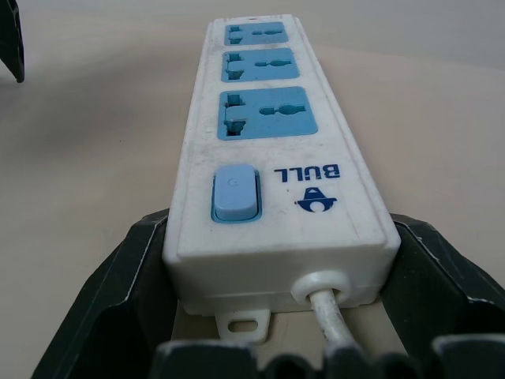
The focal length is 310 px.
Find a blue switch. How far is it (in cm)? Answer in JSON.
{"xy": [235, 193], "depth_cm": 7.6}
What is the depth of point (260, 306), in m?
0.085
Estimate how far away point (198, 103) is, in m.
0.120
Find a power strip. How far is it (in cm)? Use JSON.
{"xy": [279, 219], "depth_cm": 7.4}
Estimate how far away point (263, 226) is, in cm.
7.3
